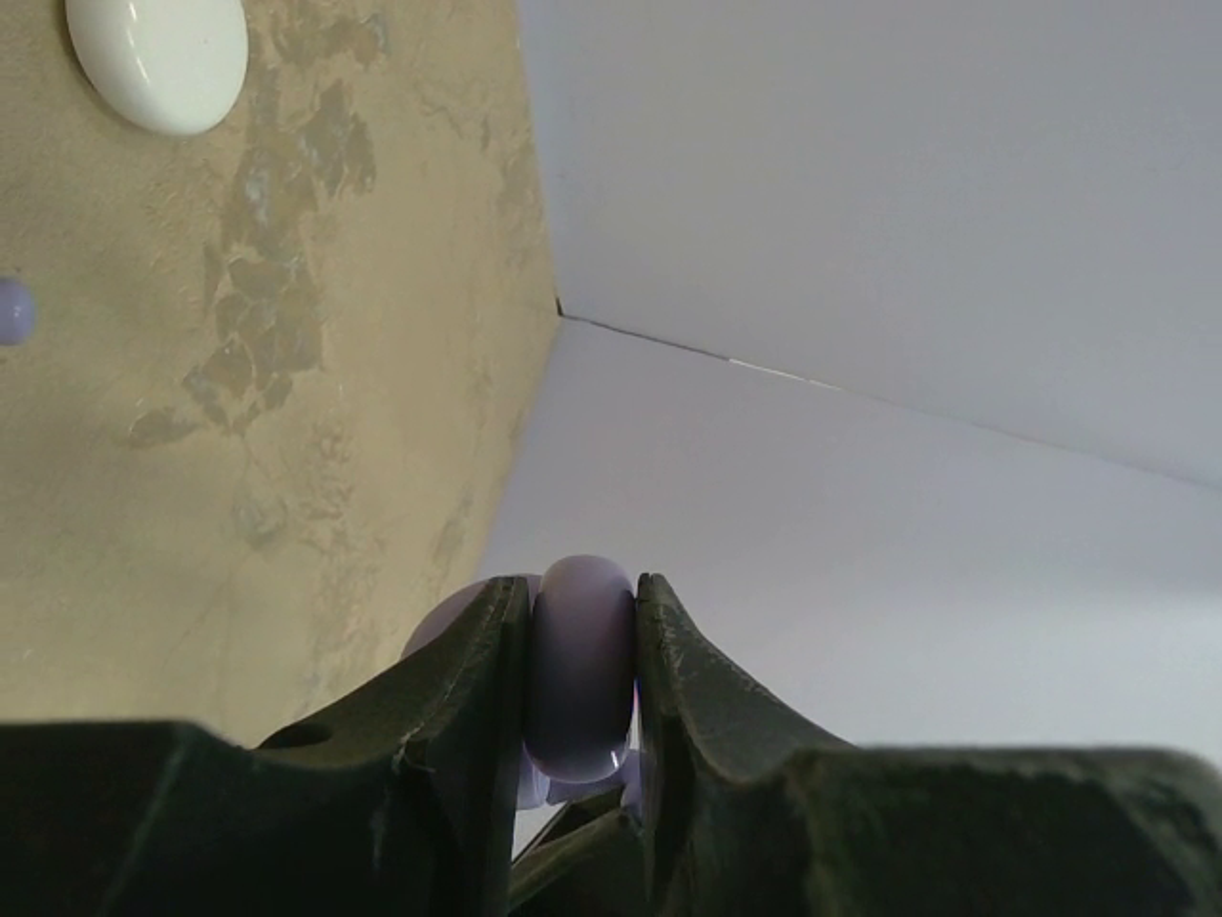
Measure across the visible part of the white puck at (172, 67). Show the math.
Physical size ~ 4.1 cm
Edge pixels: (83, 67), (245, 67)
Size in pixels = 245 - 83 = 162 px
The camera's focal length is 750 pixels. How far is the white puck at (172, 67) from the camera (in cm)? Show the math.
Distance from the camera = focal length * physical size / size in pixels = 750 * 4.1 / 162 = 19.0 cm
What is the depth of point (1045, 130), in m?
0.479
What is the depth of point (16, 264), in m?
0.179
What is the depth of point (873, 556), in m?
0.849
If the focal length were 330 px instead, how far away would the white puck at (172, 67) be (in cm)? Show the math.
Distance from the camera = focal length * physical size / size in pixels = 330 * 4.1 / 162 = 8.4 cm
